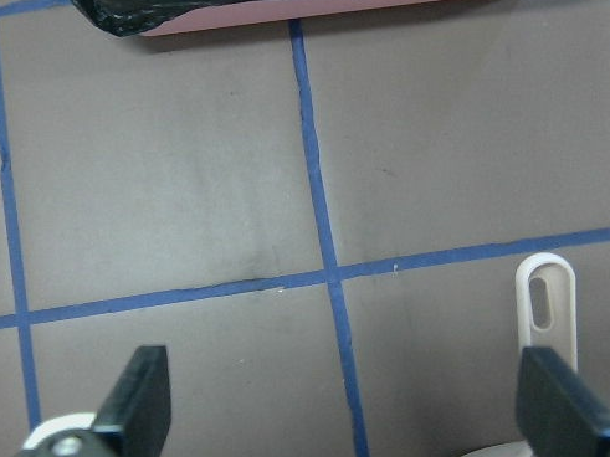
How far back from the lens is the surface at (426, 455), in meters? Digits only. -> 0.405
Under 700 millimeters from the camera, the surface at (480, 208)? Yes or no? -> yes
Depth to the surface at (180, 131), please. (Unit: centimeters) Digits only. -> 43.4
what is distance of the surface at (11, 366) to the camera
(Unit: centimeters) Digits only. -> 42.3
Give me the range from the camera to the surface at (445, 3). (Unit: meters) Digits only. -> 0.433
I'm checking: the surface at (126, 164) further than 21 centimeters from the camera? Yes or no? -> yes
